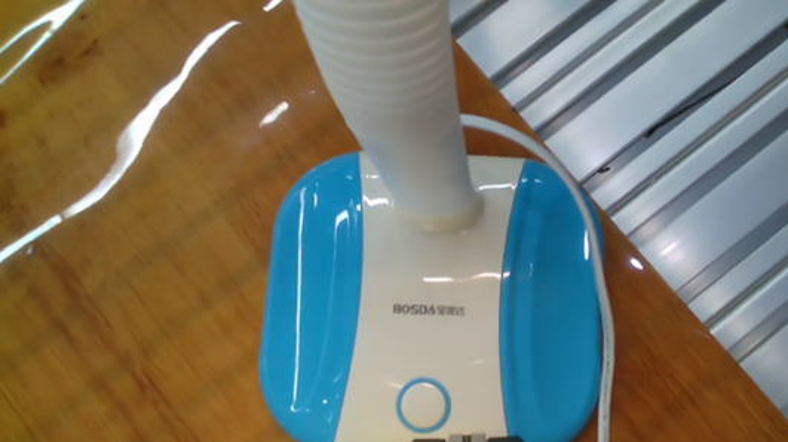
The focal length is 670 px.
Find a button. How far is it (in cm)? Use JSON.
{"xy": [423, 405], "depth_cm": 32.3}
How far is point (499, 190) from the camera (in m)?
0.342
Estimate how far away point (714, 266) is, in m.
0.364
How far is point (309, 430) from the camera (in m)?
0.328
